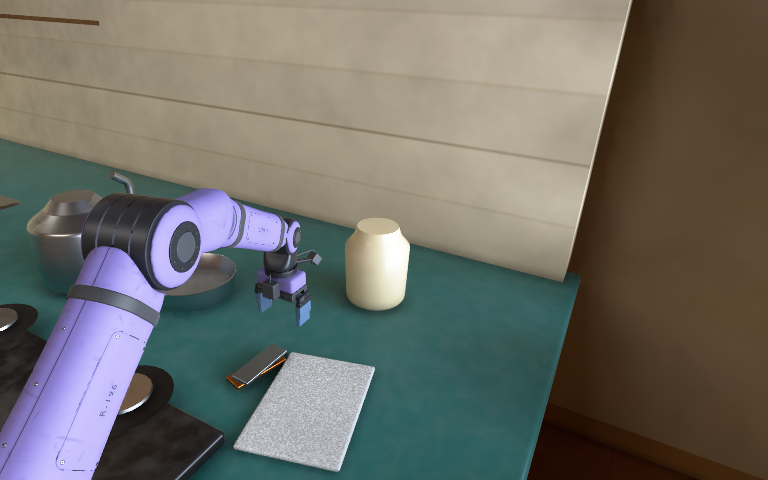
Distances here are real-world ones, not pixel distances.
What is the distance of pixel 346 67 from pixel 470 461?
4.276ft

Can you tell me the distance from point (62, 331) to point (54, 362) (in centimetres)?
3.1

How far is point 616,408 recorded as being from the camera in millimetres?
2033

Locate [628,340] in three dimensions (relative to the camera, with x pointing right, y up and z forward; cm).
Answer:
(98.3, -40.4, 189.6)

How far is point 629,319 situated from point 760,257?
480 mm

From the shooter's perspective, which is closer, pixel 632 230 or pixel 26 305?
pixel 26 305

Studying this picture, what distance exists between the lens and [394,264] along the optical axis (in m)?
1.317

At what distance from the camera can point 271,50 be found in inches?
69.62

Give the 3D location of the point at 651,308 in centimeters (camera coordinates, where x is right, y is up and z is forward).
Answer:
(102.5, -26.3, 180.8)

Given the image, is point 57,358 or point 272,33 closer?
point 57,358

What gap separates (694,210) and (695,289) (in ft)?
0.993

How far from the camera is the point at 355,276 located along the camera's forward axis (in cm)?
134.4

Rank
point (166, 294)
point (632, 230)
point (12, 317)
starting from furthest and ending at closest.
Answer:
point (632, 230) > point (166, 294) > point (12, 317)

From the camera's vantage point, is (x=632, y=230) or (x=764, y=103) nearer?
(x=764, y=103)

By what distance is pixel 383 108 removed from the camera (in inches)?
64.85

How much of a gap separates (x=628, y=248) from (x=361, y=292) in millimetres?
1068

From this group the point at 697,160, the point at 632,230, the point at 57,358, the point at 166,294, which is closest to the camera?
the point at 57,358

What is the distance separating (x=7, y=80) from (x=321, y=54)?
2.116 meters

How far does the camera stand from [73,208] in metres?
1.339

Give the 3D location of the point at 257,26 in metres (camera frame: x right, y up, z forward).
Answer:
(-0.471, 0.796, 1.757)

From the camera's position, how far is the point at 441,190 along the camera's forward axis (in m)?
1.663

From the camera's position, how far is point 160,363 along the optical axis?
3.771 ft

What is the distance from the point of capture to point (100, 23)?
2129mm
